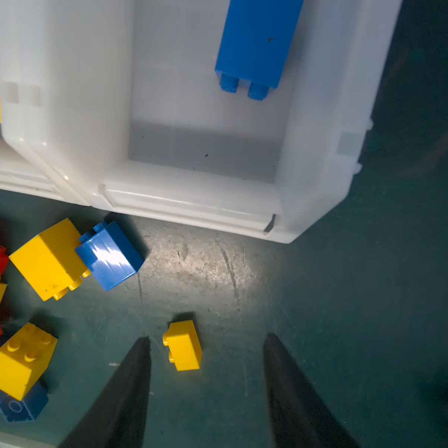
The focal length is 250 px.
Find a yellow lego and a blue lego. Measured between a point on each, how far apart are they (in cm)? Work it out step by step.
Yellow lego: pixel (46, 260), depth ≈ 17.3 cm
Blue lego: pixel (260, 24), depth ≈ 11.5 cm
Gap across the image ≈ 17.4 cm
Depth gap = 17.3 − 11.5 = 5.8 cm
Total distance = √(gap across the image² + depth gap²) = √(17.4² + 5.8²) = 18.3 cm
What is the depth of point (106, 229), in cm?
17.8
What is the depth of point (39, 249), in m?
0.171
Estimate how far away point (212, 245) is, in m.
0.185
